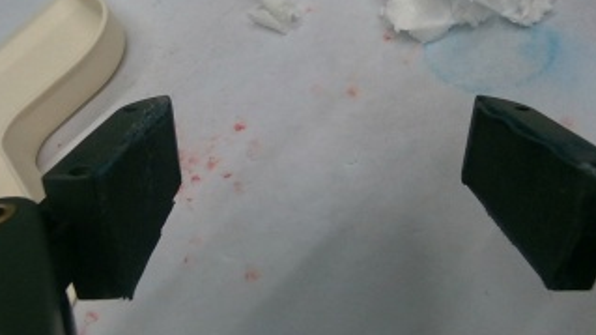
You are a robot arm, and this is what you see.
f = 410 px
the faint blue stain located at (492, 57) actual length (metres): 0.044
